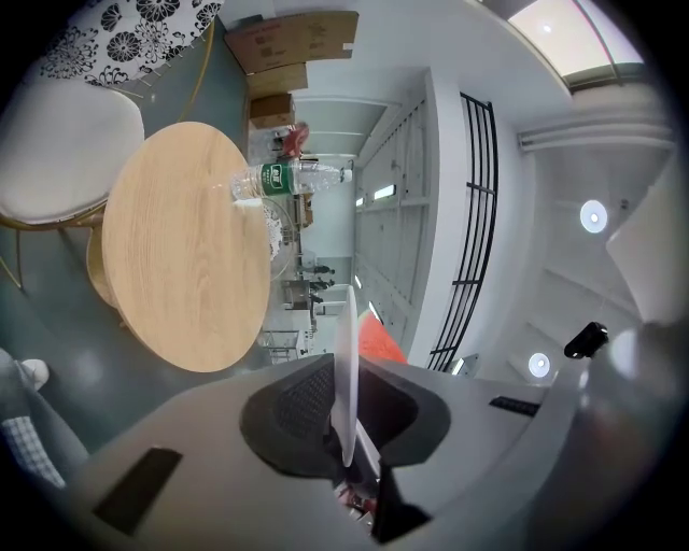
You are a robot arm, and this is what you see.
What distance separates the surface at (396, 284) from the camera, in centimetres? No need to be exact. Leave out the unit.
336
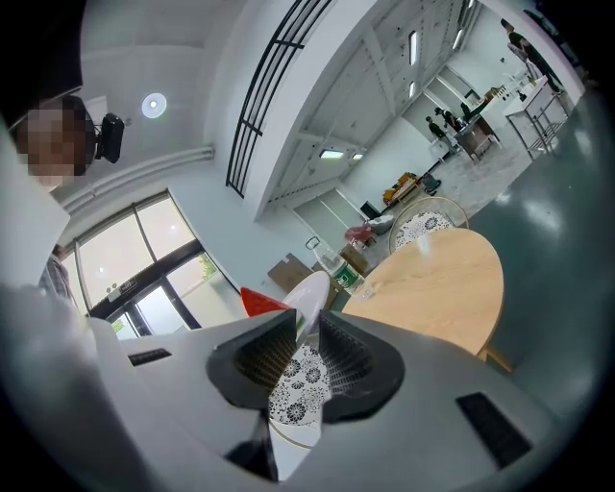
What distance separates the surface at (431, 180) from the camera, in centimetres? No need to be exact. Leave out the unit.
298
